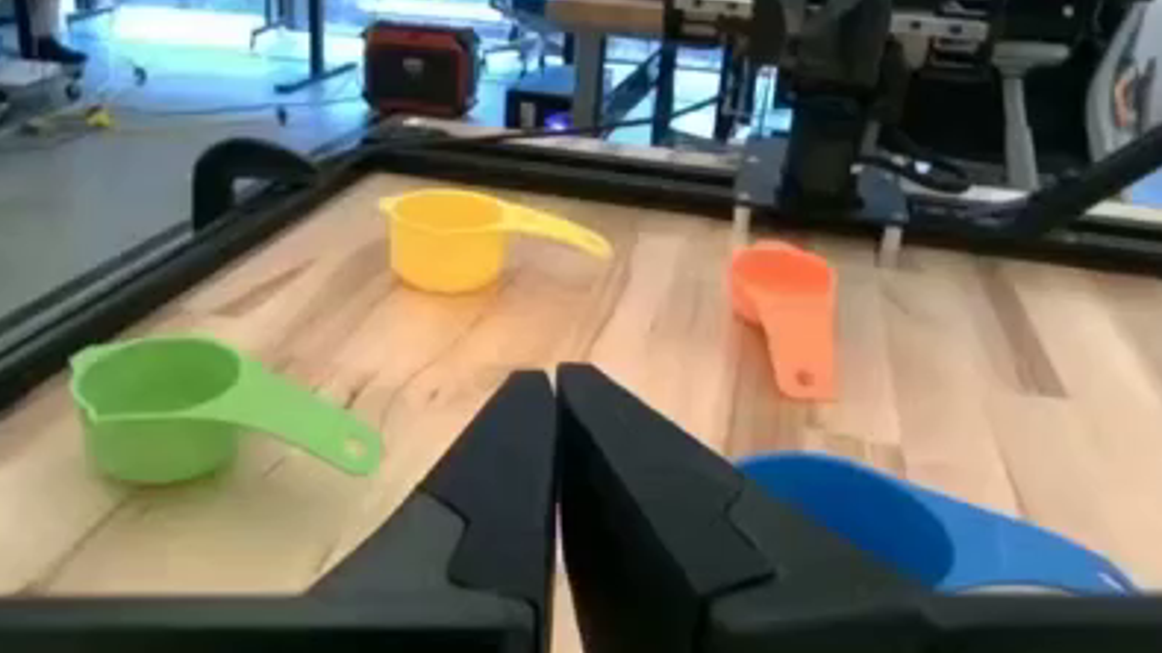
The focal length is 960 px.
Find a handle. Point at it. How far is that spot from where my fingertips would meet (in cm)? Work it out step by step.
Where the fingertips would meet: at (548, 409), depth ≈ 11.0 cm
Handle: at (269, 407), depth ≈ 39.3 cm
Ahead = object depth - fingertip depth = 39.3 - 11.0 = 28.3 cm
Right of the fingertips ≈ -8.8 cm
Down from the fingertips ≈ 4.9 cm
Total distance = √(ahead² + right² + down²) = √(28.3² + (-8.8)² + 4.9²) = 30.0 cm
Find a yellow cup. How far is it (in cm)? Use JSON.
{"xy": [454, 222], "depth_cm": 62.6}
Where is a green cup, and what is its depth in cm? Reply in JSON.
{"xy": [166, 427], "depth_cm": 38.4}
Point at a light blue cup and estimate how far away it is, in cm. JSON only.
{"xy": [951, 542], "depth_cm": 30.2}
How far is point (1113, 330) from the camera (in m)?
0.58
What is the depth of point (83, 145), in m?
4.13
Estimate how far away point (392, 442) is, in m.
0.44
